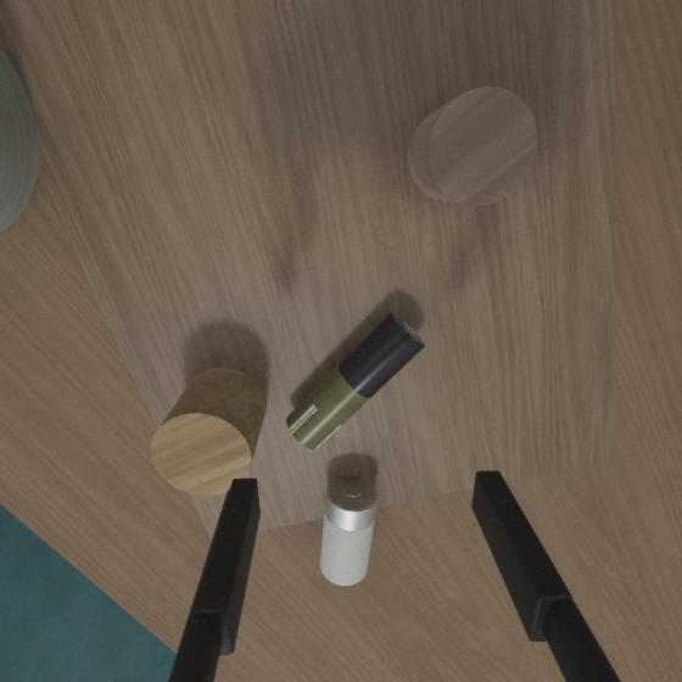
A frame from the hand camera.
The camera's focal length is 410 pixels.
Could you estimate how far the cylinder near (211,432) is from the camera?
Around 16.0cm

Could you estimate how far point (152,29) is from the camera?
Around 14.6cm

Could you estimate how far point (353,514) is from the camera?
Around 19.6cm

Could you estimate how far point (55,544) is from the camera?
Around 23.5cm

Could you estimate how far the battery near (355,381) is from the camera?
Around 17.6cm

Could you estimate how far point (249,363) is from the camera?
Around 19.5cm

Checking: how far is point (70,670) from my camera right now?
Around 48.8cm

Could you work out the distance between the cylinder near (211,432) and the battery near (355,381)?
Around 6.1cm

